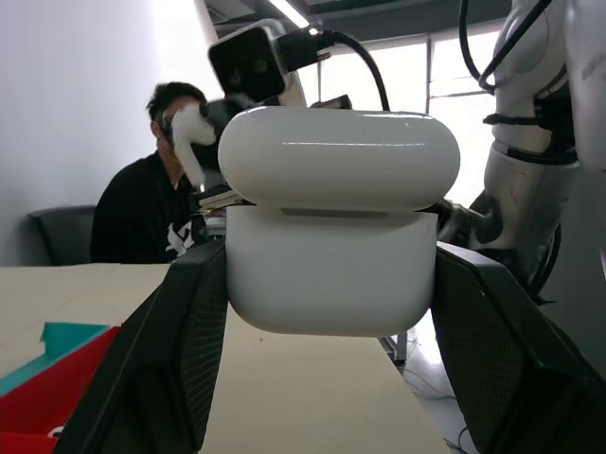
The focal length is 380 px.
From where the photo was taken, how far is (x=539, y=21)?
0.244 meters

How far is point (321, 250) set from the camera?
85 millimetres

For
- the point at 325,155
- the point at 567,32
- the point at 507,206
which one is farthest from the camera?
the point at 507,206

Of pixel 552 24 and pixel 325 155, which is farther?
pixel 552 24

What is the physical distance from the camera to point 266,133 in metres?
0.076

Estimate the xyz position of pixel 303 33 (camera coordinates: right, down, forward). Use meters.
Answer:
(0.001, -0.118, 0.224)

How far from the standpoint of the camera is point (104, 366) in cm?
6.0

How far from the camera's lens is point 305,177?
0.251 feet

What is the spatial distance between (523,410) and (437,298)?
0.105ft

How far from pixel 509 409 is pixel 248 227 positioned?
0.202ft

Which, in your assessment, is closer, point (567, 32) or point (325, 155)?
point (325, 155)

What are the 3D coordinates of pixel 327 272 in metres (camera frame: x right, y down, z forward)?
(0.006, 0.010, 0.085)

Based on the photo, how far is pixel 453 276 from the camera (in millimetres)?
82

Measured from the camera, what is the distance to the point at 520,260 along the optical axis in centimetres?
31.9

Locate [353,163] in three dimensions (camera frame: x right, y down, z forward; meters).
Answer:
(0.010, -0.013, 0.074)

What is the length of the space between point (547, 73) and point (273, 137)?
26.0 centimetres

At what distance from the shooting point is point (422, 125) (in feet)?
0.252

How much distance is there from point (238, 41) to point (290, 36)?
0.104 feet

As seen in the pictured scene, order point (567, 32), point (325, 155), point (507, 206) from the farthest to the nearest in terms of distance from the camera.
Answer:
point (507, 206) > point (567, 32) > point (325, 155)

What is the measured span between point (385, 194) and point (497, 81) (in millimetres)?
275

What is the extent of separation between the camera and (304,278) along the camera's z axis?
0.085 meters

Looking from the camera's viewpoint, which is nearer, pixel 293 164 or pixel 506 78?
pixel 293 164

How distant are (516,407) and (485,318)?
0.049 ft
